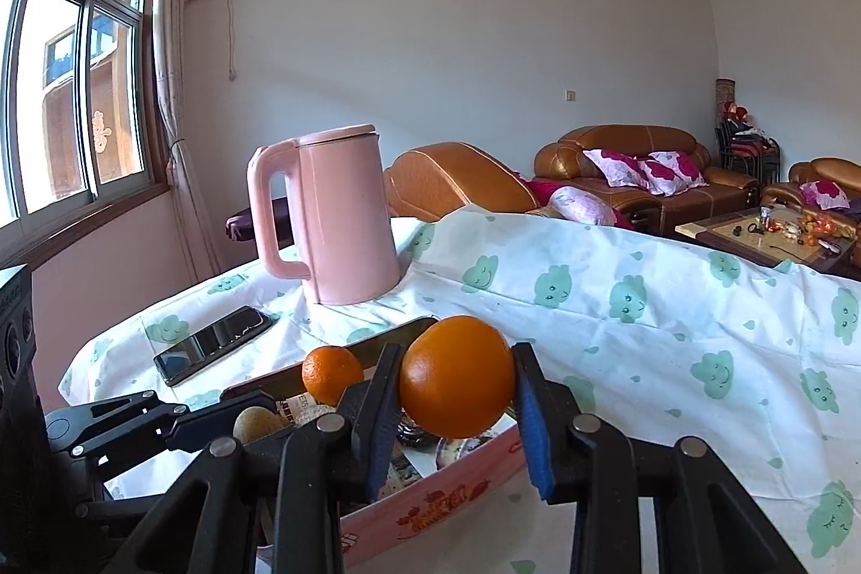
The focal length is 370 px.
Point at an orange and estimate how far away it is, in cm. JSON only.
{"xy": [458, 379], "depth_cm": 9.7}
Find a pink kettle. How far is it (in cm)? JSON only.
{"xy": [332, 169], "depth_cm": 39.5}
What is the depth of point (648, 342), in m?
0.316
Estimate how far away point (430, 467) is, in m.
0.217
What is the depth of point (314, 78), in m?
2.022
